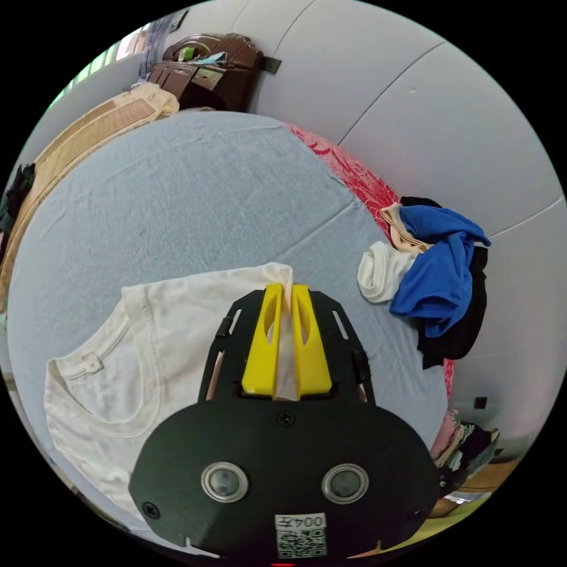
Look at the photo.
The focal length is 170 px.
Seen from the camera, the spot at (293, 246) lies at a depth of 22 cm.
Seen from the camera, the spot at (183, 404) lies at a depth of 13 cm.
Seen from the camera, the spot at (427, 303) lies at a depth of 22 cm.
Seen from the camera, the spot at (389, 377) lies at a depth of 24 cm.
